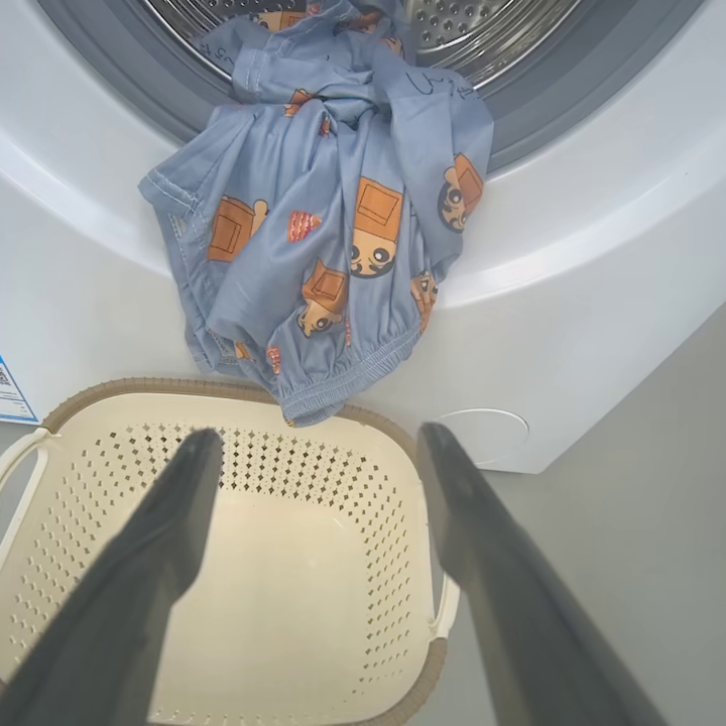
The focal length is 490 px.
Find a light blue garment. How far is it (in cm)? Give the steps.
Pixel: (314, 200)
Edge pixels: (185, 147), (456, 257)
Apparent size = √((456 - 185)² + (257 - 147)²) = 292 px
Physical size ≈ 16.1 cm
Distance = focal length · physical size / apparent size = 490 · 16.1 / 292 = 27.0 cm
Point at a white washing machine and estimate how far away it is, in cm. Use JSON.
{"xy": [694, 112], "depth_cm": 24.5}
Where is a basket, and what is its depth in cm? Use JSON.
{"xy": [305, 643], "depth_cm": 39.6}
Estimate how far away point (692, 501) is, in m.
0.55
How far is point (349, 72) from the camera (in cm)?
27.4
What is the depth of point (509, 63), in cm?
27.5
